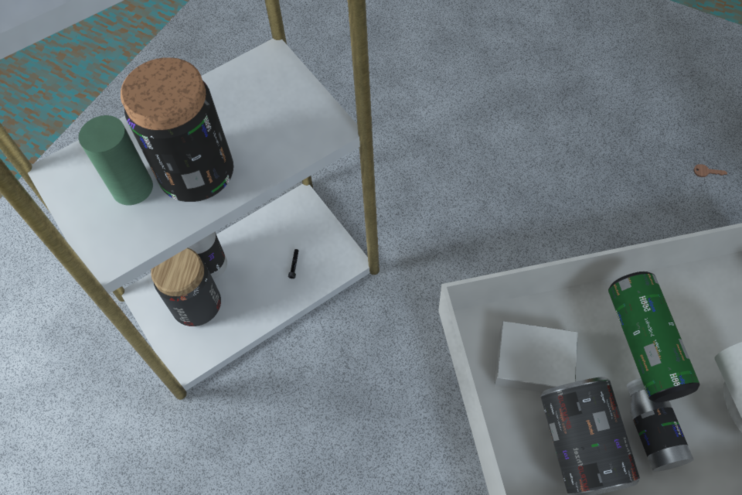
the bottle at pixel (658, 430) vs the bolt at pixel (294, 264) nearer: the bottle
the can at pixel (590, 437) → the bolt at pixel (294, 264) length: 40 cm
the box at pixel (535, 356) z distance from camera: 85 cm
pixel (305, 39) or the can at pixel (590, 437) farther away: pixel (305, 39)
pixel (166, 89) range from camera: 58 cm
